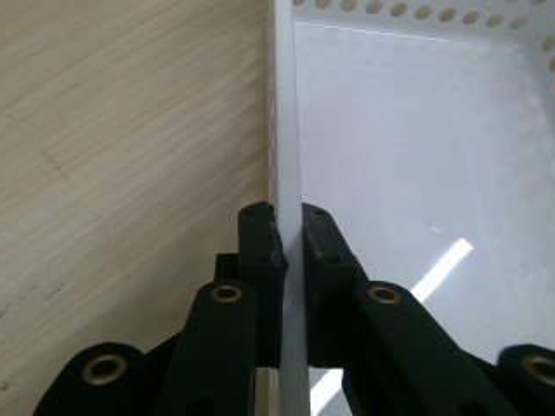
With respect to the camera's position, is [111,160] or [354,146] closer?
[111,160]

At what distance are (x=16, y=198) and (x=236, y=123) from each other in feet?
0.336

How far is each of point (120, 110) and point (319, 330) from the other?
0.146m

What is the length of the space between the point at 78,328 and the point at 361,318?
0.115 metres

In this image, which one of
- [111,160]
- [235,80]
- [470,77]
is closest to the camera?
[111,160]

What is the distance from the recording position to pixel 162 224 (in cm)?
15.7

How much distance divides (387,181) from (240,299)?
0.447ft

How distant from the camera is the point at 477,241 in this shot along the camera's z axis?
0.601 feet

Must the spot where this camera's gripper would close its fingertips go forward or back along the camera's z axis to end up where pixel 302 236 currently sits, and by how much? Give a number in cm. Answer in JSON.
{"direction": "back", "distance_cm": 2.0}

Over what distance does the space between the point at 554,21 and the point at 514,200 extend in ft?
0.368

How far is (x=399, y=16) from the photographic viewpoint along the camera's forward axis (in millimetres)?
225

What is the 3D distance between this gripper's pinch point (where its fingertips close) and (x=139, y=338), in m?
0.072

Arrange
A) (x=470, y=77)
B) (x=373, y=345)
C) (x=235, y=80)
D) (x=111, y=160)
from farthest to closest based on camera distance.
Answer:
(x=470, y=77)
(x=235, y=80)
(x=111, y=160)
(x=373, y=345)

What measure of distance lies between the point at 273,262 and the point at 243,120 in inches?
4.71

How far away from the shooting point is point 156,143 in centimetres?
17.1

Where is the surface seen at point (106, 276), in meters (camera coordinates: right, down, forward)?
(-0.068, 0.027, 0.145)

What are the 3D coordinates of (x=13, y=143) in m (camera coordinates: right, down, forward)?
(-0.118, -0.029, 0.159)

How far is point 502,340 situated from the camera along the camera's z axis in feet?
0.538

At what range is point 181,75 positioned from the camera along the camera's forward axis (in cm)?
18.8

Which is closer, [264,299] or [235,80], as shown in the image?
[264,299]

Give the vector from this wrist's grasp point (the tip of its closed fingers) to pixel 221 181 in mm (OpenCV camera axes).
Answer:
(-26, -20, 56)

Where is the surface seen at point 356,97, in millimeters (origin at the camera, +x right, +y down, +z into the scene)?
(42, -59, 205)

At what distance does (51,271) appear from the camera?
0.465ft

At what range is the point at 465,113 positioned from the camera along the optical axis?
21.1 centimetres

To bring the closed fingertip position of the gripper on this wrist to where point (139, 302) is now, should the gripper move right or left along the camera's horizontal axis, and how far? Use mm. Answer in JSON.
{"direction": "left", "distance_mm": 55}

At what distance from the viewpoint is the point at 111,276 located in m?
0.145

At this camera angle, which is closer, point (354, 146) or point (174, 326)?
point (174, 326)
